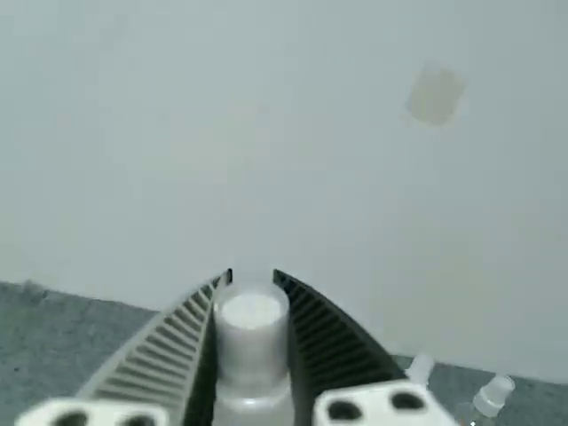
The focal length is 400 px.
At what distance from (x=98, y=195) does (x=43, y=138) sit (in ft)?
0.275

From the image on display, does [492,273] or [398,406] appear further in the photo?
[492,273]

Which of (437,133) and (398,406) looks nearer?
(398,406)

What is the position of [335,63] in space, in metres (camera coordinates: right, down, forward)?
(0.057, -0.166, 0.437)

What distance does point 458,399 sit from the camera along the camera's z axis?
55.9cm

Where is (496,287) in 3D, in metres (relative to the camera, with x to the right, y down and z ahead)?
(0.304, 0.102, 0.572)

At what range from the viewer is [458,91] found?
0.459 meters

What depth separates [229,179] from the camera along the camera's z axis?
0.481 metres

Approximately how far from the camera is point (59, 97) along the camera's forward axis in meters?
0.431

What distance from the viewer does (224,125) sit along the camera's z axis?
1.493ft

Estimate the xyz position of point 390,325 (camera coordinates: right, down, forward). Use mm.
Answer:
(158, 161, 587)

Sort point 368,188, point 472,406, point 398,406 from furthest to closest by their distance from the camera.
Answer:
point 368,188
point 472,406
point 398,406

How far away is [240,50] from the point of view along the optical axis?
42.5 cm

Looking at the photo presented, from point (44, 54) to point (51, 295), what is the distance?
293mm

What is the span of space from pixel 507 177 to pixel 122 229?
1.592 ft

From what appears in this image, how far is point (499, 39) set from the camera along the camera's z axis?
17.32 inches

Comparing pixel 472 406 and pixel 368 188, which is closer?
pixel 472 406

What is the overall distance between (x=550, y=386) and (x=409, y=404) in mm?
749

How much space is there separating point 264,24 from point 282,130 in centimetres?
11.1

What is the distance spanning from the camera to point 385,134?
18.60 inches

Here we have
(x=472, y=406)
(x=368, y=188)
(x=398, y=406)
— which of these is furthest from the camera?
(x=368, y=188)

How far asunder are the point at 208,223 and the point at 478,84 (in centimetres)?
35.7

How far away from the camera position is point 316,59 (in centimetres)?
43.4
